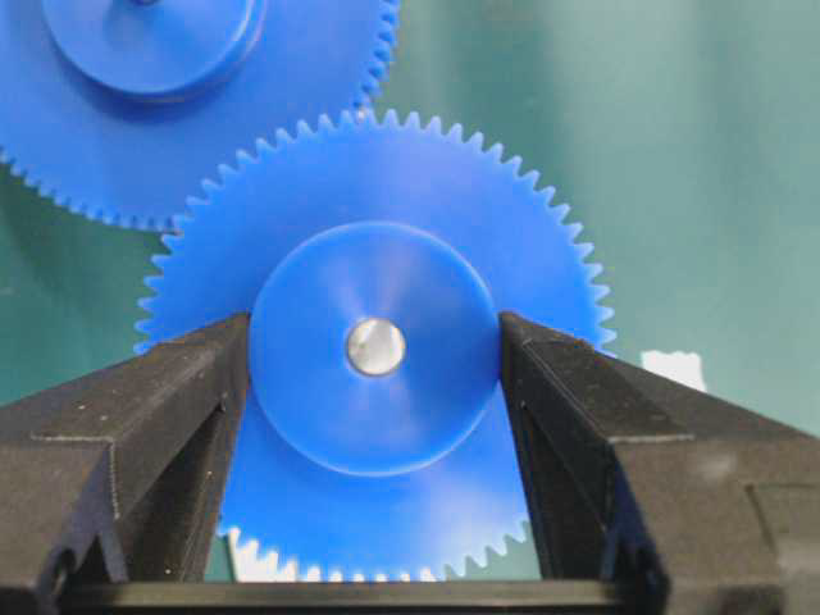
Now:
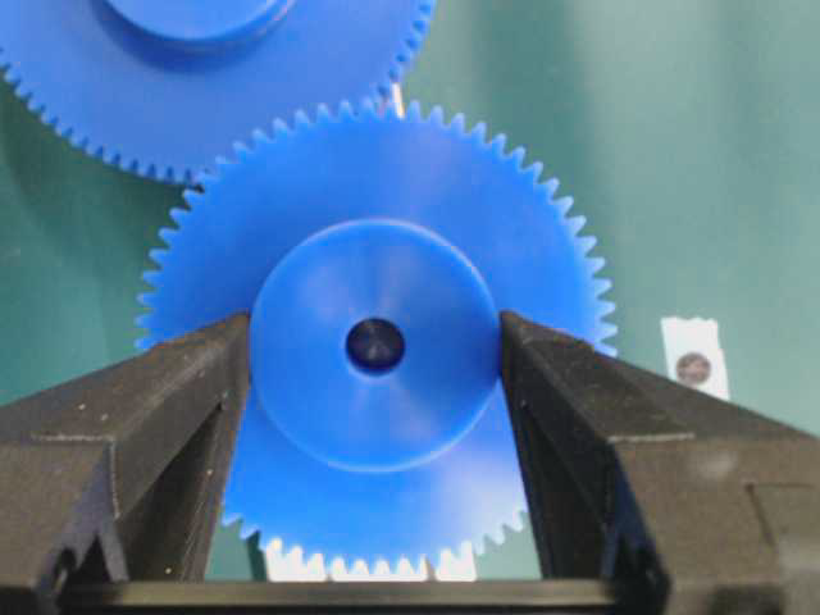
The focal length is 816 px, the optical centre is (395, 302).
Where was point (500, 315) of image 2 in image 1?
moved
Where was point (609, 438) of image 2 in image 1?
on the gripper
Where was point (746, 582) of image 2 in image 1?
on the gripper
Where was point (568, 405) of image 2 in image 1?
on the gripper
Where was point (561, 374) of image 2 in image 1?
on the gripper
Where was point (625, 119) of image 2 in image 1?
hidden
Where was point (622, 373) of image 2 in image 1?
on the gripper
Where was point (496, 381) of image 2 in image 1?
moved
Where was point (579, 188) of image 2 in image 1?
hidden
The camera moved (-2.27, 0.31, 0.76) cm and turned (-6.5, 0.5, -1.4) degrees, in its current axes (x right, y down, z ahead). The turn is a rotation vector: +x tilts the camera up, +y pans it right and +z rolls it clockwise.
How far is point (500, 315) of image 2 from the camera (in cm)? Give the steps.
Match in image 1: it moved, so can't triangulate
Depth ≈ 16.5 cm
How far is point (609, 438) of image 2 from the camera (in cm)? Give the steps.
Match in image 1: it moves with the camera, so can't triangulate
Depth ≈ 10.0 cm
